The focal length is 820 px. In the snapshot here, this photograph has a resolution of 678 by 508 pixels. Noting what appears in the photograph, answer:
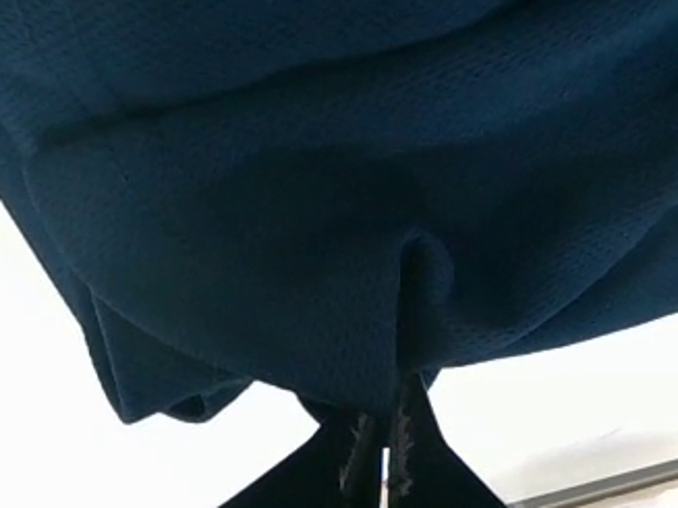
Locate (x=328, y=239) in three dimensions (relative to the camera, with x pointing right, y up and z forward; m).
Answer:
(-0.001, 0.002, 0.131)

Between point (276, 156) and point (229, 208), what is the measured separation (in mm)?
11

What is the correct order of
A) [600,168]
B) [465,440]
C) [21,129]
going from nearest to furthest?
[21,129]
[600,168]
[465,440]

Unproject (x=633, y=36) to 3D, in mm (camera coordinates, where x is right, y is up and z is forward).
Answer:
(46, 34, 125)

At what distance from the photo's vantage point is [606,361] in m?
0.257

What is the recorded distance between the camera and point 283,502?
0.086m

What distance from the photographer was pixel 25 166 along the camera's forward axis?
12.6cm

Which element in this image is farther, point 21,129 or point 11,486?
point 11,486

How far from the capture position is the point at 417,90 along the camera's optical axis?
0.122 m

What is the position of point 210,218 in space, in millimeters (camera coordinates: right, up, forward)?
(-19, 5, 128)

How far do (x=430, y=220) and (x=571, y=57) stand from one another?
3.6cm

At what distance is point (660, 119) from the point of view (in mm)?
141

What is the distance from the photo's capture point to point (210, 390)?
15.5 cm

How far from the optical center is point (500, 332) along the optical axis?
0.147m

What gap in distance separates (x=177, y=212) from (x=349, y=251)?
2.7 centimetres

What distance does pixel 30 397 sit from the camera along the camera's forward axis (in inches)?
7.68

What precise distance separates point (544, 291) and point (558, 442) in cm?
17.6

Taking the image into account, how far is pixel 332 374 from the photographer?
0.412 ft

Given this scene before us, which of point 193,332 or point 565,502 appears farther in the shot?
point 565,502

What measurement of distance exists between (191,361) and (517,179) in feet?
0.218

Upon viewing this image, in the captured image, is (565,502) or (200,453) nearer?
(200,453)

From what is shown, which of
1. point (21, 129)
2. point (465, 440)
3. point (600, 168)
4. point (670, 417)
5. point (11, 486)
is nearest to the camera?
point (21, 129)
